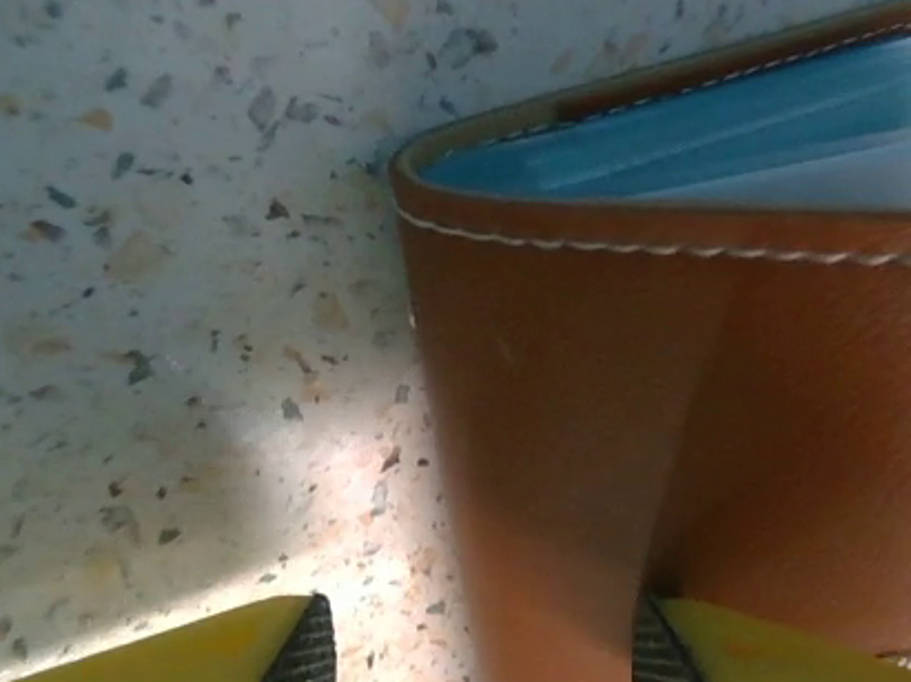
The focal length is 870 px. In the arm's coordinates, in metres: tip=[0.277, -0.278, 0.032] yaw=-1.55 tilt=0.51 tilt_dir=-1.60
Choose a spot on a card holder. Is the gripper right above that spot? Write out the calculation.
Card holder: pixel (878, 430)
Spot straight below the gripper: (440, 579)
Gap right in the image ≈ 0.024 m
Gap up in the image ≈ 0.035 m
Image right, in the arm's axes = (cos(yaw), sin(yaw)) = (cos(-1.55), sin(-1.55)) = (0.021, -1.000)
Image up, in the arm's axes = (-sin(yaw), cos(yaw)) = (1.000, 0.021)
Move = gap right × image right + gap up × image up = 0.024 × (0.021, -1.000) + 0.035 × (1.000, 0.021) = (0.036, -0.023) m
Target = tip + move = (0.277, -0.278) + (0.036, -0.023) = (0.313, -0.301) m
Distance to move = √(0.036² + (-0.023)²) = 0.043 m
Lined up (within 0.02 m)? 0.043 ≥ 0.02, so no
